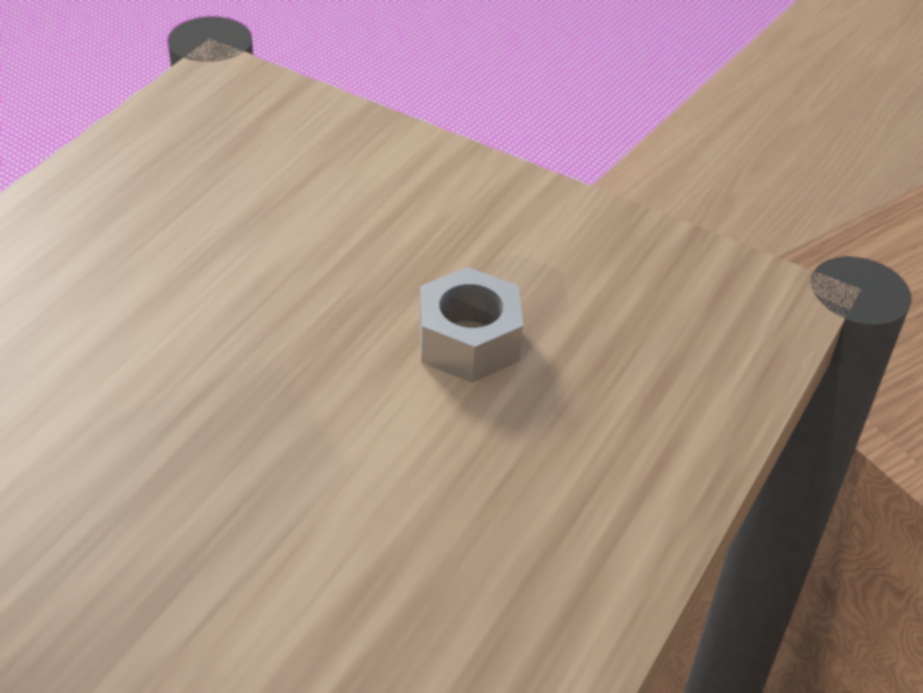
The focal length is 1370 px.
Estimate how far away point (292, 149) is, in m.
0.312
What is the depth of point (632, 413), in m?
0.259
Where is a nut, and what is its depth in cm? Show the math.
Location: (470, 305)
Opposite edges: (419, 325), (522, 325)
Span in the image = 522 − 419 = 103 px
Physical span ≈ 2.0 cm
Distance = focal length × physical span / span in the image = 1370 × 2.0 / 103 = 26.6 cm
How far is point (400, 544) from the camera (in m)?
0.235
